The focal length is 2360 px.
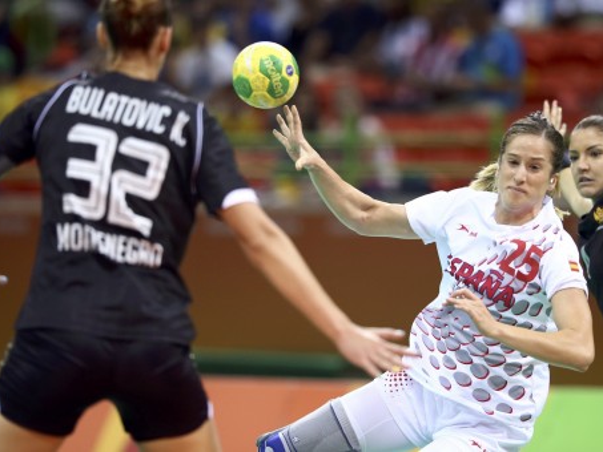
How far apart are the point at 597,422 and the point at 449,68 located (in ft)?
36.5

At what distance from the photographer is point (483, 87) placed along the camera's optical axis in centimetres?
2508

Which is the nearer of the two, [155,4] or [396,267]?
[155,4]

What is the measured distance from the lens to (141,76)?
8519 millimetres

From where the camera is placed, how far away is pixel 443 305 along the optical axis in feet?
33.8

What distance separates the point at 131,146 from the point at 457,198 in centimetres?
285

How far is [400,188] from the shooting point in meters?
23.6

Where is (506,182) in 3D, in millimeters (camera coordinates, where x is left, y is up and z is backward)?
(-882, 186, -10135)

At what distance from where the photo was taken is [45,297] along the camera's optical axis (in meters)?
8.17

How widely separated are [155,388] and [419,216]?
9.40ft

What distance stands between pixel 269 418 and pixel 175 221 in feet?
26.2

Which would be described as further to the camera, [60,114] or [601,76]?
[601,76]

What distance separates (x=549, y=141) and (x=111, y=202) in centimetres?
275

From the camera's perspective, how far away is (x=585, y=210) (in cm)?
1218

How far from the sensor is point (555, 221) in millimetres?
10303

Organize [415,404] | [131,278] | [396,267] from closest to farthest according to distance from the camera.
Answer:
[131,278] < [415,404] < [396,267]

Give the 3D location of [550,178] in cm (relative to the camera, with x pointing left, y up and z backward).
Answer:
(-109, 21, -1034)

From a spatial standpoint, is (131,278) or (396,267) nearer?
(131,278)

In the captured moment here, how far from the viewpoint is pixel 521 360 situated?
10266 millimetres

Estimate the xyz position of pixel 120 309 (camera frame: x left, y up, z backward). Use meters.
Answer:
(0.62, -0.28, -8.07)

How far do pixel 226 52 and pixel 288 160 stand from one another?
3785mm

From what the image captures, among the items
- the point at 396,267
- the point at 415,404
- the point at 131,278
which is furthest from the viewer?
the point at 396,267

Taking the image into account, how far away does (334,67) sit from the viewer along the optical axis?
27.7 meters
